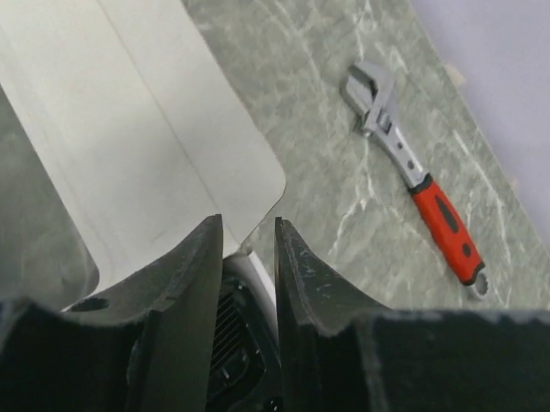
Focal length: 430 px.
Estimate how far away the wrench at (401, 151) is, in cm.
40.3
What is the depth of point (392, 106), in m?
0.39
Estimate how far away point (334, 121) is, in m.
0.37
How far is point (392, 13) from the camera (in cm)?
44.1
